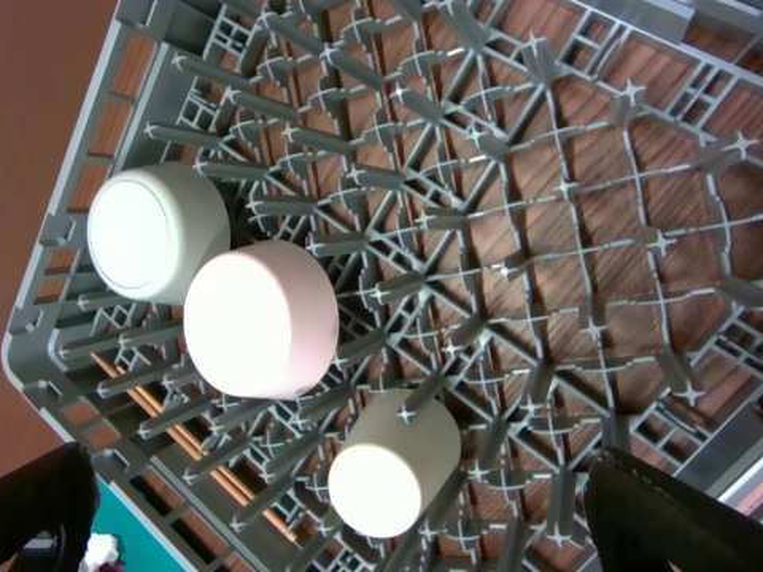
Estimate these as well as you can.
Nudging the cup sideways with fingers on its right side in the camera's view: toward the gripper or away from the gripper?
A: away from the gripper B: toward the gripper
A
Suppose you stand behind the camera facing the same way. Which shoulder, right or left, is the cup farther from?
A: right B: left
A
